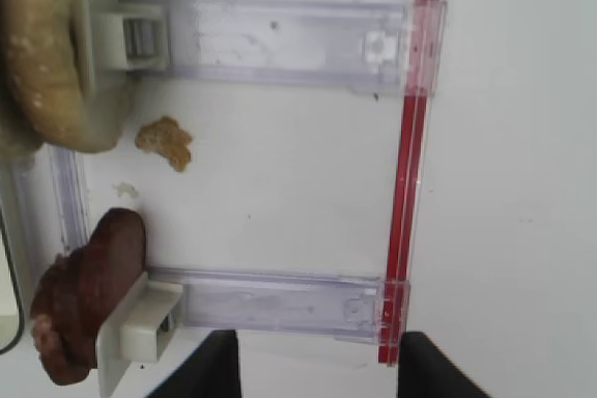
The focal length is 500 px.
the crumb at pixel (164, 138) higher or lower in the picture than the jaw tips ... higher
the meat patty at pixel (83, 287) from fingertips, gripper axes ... left: 97 mm / down: 25 mm / forward: 89 mm
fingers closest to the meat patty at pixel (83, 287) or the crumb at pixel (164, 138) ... the meat patty
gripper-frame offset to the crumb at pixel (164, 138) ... left: 71 mm / up: 28 mm / forward: 137 mm
